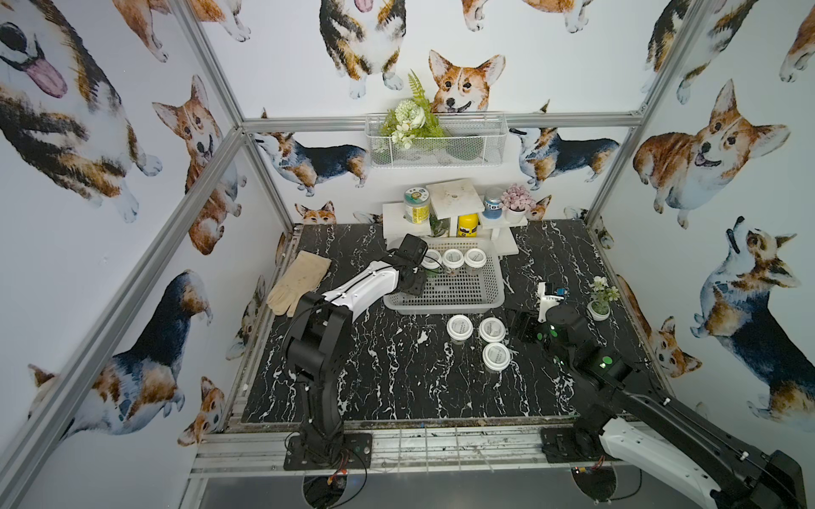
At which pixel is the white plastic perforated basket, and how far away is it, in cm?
(464, 291), 103.7 cm
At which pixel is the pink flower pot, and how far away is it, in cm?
(516, 202), 94.2 cm
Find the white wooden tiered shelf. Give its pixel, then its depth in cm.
(450, 200), 98.7 cm
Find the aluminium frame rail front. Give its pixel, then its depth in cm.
(217, 453), 76.2 cm
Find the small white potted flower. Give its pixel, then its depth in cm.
(598, 308), 93.8 cm
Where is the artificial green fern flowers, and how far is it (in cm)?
(408, 120), 81.1 cm
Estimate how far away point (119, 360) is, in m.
0.566
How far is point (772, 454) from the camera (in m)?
0.430
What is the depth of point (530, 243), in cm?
117.8
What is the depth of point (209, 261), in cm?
80.5
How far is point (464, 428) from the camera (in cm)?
79.5
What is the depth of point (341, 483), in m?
0.741
